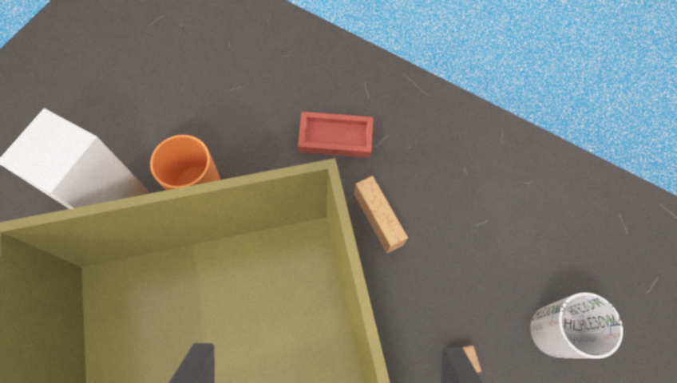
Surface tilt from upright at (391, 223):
90°
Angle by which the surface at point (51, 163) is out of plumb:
90°
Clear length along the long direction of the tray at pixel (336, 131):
6.2 cm
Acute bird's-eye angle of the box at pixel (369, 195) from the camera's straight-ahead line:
32°
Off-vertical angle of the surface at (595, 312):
2°
